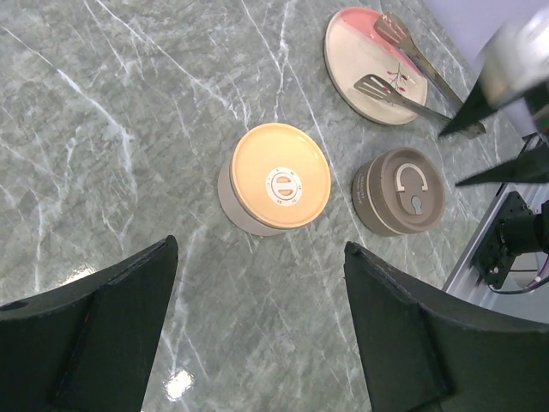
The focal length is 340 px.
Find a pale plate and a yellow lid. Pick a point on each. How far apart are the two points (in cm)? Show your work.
Pale plate: pixel (357, 53), depth ≈ 53.4 cm
Yellow lid: pixel (279, 166), depth ≈ 35.6 cm
Difference across the image ≈ 24.0 cm
Depth difference = 53.4 - 35.6 = 17.8 cm
Distance = √(difference across the image² + depth difference²) = √(24.0² + 17.8²) = 29.9 cm
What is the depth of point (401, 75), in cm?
56.7
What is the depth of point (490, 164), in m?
0.632
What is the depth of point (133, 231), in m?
0.349
